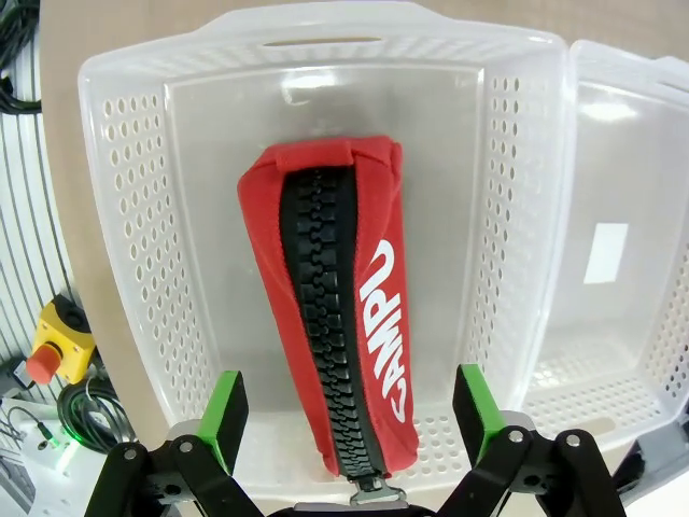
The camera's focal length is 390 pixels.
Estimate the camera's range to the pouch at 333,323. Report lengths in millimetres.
~143 mm

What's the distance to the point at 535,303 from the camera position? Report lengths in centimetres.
~18.5 cm

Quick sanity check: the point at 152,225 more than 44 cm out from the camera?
no

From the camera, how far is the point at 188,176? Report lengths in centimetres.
~22.0 cm

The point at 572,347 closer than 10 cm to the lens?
no

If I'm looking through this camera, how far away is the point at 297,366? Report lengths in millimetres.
~176 mm

